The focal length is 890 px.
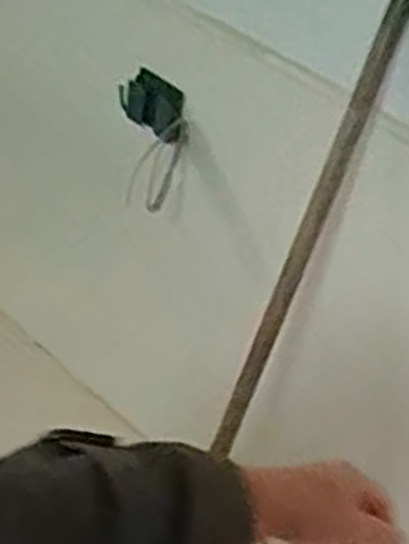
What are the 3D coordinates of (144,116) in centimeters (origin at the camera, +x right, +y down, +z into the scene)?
(-9.1, -23.1, 138.2)

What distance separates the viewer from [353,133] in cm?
107.1

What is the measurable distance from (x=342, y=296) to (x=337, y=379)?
0.136m

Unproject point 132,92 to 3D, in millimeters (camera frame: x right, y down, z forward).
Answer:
(-108, -265, 1374)

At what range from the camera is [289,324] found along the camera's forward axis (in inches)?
50.16

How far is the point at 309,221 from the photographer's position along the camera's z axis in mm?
1090

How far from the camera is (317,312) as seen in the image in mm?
1269

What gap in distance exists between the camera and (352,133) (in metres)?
1.076

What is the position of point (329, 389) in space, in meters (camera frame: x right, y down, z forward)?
(0.186, 0.175, 1.322)

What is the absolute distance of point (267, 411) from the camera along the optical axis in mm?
1353

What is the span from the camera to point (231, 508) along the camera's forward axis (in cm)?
42.6

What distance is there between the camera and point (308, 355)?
4.275 feet

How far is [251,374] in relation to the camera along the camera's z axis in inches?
44.39

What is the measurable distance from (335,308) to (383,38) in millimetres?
385
